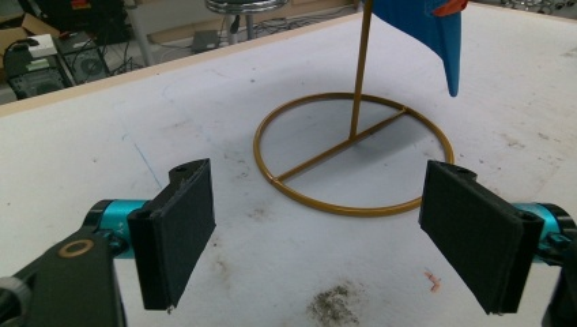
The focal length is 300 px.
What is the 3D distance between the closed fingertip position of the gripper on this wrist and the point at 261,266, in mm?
78

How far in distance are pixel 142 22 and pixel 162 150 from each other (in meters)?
1.655

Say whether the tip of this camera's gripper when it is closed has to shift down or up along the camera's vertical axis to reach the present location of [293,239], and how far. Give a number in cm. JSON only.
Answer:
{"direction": "down", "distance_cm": 3.9}

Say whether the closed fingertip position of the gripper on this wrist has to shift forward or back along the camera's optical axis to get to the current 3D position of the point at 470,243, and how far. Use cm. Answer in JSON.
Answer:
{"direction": "back", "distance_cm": 3.5}

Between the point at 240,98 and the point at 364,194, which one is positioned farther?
the point at 240,98

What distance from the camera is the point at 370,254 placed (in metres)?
0.171

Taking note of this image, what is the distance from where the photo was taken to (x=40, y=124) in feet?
0.934

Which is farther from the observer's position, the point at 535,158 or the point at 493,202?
the point at 535,158

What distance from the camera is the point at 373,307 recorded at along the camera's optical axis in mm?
148

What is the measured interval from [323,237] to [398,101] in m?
0.186

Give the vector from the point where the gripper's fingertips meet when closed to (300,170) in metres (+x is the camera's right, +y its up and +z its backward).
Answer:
(-0.001, 0.002, -0.112)

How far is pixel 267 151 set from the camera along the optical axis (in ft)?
0.802

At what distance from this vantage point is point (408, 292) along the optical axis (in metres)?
0.154

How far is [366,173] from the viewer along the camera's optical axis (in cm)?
22.2

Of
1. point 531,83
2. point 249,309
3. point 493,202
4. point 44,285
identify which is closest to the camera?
point 44,285

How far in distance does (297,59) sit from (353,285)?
0.308m

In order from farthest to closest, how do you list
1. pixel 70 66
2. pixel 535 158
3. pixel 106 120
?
pixel 70 66
pixel 106 120
pixel 535 158

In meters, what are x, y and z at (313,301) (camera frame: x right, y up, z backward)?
(0.013, -0.071, -0.151)

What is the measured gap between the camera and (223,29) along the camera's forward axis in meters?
2.394

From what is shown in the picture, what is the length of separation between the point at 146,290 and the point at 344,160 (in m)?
0.185

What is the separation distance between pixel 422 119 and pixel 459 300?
167 mm

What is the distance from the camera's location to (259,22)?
2.596 m

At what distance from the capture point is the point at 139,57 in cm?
198.7

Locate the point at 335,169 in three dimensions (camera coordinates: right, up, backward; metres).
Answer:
(0.036, -0.005, -0.227)

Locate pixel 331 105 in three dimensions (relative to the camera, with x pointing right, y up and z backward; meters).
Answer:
(0.043, 0.058, -0.297)

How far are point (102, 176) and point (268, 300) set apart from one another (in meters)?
0.164

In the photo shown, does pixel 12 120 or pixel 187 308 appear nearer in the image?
pixel 187 308
